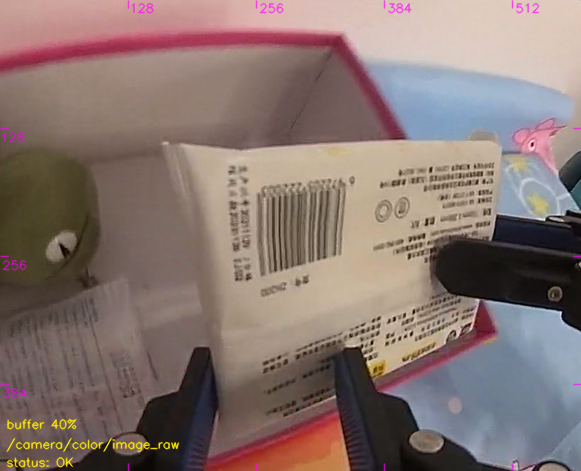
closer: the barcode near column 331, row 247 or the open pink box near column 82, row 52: The barcode.
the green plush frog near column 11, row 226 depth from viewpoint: 159 millimeters.
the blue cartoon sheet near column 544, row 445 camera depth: 250 millimeters.
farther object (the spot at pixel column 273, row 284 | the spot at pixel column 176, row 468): The spot at pixel column 273, row 284.
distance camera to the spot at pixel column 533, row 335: 299 millimeters.
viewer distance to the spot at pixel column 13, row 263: 164 millimeters.
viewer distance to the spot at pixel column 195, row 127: 246 millimeters.
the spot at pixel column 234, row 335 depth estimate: 99 millimeters.
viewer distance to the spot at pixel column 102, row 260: 214 millimeters.
